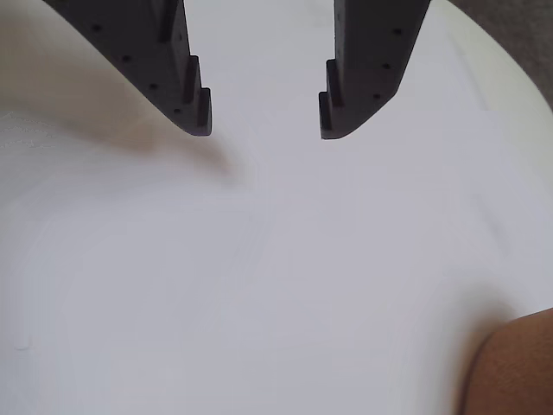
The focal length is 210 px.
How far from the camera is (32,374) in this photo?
3.42 inches

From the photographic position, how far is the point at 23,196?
0.330ft

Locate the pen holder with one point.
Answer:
[512, 371]
